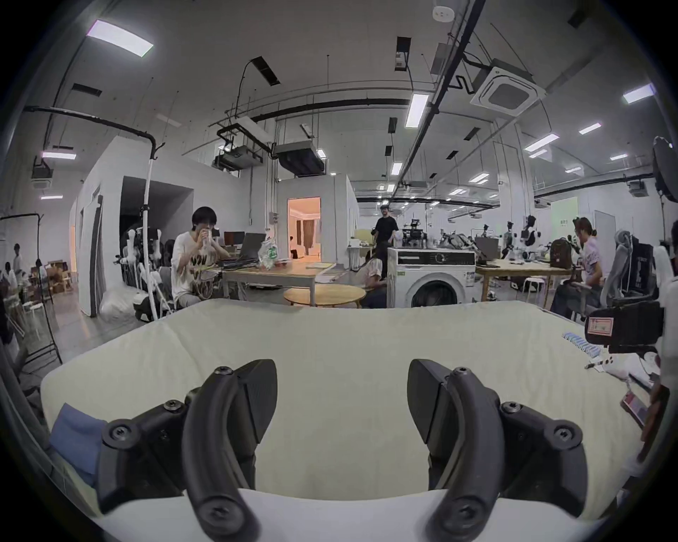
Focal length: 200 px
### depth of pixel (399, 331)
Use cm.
I'd estimate 71.2 centimeters.

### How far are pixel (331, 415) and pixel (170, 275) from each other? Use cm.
Somewhere around 190.6 centimeters.

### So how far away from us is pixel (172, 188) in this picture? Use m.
3.246 meters, roughly.

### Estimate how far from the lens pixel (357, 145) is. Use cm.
Pixel (357, 145) sits about 721.2 centimeters away.

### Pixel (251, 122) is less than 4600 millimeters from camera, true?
yes

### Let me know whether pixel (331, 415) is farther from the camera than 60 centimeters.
no

